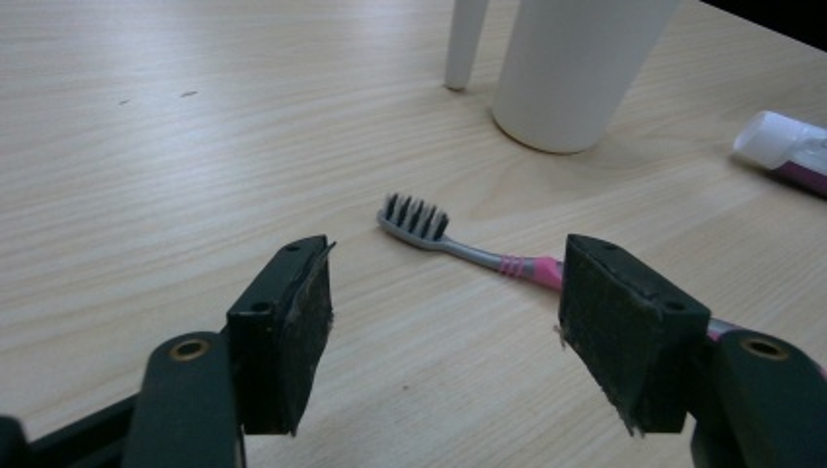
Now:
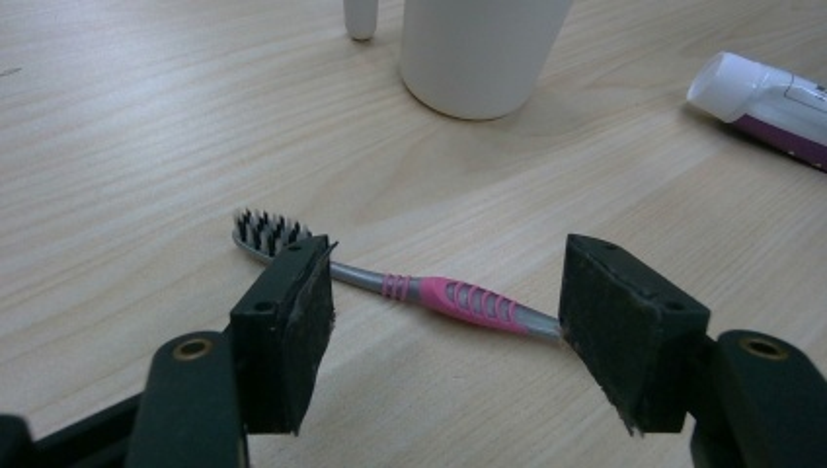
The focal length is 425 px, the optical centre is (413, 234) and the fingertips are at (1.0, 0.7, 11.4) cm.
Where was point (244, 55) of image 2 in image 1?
[363, 94]
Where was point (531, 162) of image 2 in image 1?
[606, 188]
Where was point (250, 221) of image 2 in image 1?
[397, 202]
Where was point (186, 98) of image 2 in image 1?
[319, 121]
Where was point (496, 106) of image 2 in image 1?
[576, 141]
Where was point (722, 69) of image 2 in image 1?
[765, 124]
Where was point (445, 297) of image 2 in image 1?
[556, 273]
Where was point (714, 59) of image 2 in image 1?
[757, 116]
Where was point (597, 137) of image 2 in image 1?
[659, 173]
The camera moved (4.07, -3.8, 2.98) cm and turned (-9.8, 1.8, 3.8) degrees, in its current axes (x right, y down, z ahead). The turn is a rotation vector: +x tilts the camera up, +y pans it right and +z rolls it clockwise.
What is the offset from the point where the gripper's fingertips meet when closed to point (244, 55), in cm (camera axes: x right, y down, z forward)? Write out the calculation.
Same point in image 1: (363, 94)
Lens distortion: small
With the camera's turn undone = (363, 94) rotated by (9.8, -1.8, -3.8) degrees = (333, 11)
Disparity in x = 333 - 244 = 89 px
Pixels from centre = 333 - 413 = -80 px
Depth = (focal length * move right - pixels from centre * move ahead) / disparity = (425 * 4.07 - (-80) * 2.98) / 89 = (1729.75 - (-238.4)) / 89 = 1968.15 / 89 = 22.1 cm
Right of the camera = (x - centre x) * depth / focal length = (244 - 413) * 22.1 / 425 = -8.8 cm
Down from the camera = (y - centre y) * depth / focal length = (55 - 234) * 22.1 / 425 = -9.3 cm
Offset = (right, down, depth) - fingertips = (-8.8, -9.3, 22.1) - (1.0, 0.7, 11.4) = (-9.8, -10.0, 10.7) cm
Between the fingers? no
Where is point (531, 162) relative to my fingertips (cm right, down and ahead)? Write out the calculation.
Same point in image 1: (606, 188)
Lens distortion: small
With the camera's turn undone = (606, 188) rotated by (9.8, -1.8, -3.8) degrees = (591, 101)
Disparity in y = 101 - 162 = -61 px
Pixels from centre = 101 - 234 = -133 px
Depth = (focal length * move down - pixels from centre * move ahead) / disparity = (425 * (-3.8) - (-133) * 2.98) / (-61) = (-1615 - (-396.34)) / (-61) = -1218.66 / (-61) = 20.0 cm
Right of the camera = (x - centre x) * depth / focal length = (531 - 413) * 20.0 / 425 = 5.6 cm
Down from the camera = (y - centre y) * depth / focal length = (162 - 234) * 20.0 / 425 = -3.4 cm
Offset = (right, down, depth) - fingertips = (5.6, -3.4, 20.0) - (1.0, 0.7, 11.4) = (4.6, -4.1, 8.6) cm
Between the fingers? no
